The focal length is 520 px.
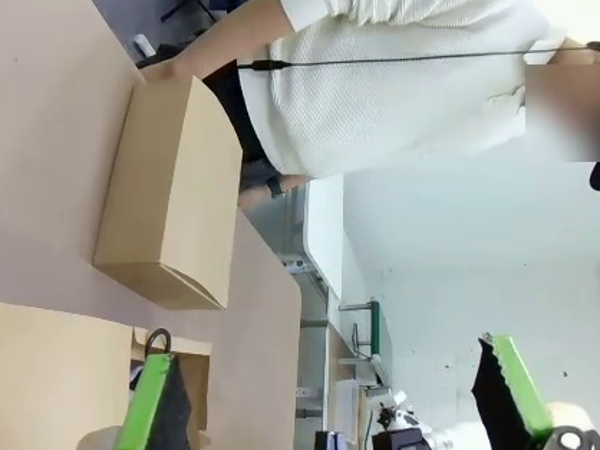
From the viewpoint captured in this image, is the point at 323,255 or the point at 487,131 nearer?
the point at 487,131

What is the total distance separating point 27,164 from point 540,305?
382.8 centimetres

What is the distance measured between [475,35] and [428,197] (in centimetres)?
249.7

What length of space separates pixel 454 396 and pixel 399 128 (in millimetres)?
3084

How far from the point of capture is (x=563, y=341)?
3.43 m

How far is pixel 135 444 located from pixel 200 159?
52.5 centimetres

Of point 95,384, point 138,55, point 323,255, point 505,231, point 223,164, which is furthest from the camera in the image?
point 505,231

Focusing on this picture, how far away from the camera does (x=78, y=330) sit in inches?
14.97

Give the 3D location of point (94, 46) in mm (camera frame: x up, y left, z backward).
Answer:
(206, 238, -546)

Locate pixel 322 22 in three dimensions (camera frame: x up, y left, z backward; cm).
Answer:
(35.8, -3.9, -87.0)

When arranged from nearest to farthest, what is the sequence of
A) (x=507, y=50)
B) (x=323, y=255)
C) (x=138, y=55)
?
(x=507, y=50) < (x=323, y=255) < (x=138, y=55)

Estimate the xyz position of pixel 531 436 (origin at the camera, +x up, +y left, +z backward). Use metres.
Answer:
(-0.044, -0.048, -0.095)

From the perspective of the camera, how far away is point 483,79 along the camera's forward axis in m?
0.84

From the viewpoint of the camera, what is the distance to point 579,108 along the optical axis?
82.2 cm

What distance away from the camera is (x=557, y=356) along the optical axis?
11.148 feet

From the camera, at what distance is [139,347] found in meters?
0.47

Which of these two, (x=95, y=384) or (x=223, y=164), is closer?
(x=95, y=384)

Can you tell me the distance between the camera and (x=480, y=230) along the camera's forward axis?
11.432 feet

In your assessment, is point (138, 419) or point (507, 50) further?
point (507, 50)

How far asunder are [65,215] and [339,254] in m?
1.59

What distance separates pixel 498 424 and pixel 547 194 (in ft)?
11.05

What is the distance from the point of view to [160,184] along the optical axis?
1.787 feet

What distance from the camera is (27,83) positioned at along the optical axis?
1.443ft
